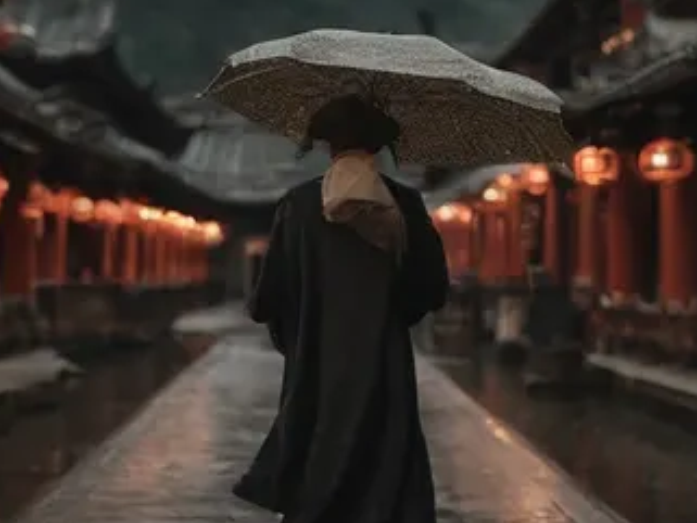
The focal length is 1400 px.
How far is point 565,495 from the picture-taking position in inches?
408

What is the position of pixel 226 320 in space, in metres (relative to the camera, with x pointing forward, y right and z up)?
(49.24, -4.28, -2.04)

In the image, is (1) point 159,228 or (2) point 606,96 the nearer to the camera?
(2) point 606,96

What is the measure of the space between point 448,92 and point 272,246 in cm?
99

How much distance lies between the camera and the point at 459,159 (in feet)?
22.7

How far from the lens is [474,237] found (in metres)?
49.8

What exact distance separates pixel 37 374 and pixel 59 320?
9230mm

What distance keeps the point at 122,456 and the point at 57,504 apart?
2880mm

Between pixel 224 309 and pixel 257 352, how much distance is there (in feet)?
96.6

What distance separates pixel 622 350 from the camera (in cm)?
2128

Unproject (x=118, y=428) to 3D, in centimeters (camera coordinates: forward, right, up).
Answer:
(1488, -244, -176)

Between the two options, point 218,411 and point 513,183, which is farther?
point 513,183

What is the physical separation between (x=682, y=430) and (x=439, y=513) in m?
6.39

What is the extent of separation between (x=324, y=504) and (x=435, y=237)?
115 cm

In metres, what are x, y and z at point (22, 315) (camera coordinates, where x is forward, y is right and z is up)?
(24.96, -5.85, -0.98)

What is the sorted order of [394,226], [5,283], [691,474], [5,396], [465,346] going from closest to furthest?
[394,226] < [691,474] < [5,396] < [5,283] < [465,346]

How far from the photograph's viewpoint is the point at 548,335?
20528mm

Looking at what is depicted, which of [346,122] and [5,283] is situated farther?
[5,283]

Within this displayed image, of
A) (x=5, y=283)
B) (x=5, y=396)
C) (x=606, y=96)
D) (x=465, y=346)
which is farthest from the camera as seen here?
(x=465, y=346)

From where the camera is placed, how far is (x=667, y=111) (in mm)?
18542

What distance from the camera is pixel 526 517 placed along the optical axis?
31.1ft

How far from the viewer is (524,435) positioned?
1462 centimetres

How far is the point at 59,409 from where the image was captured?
686 inches
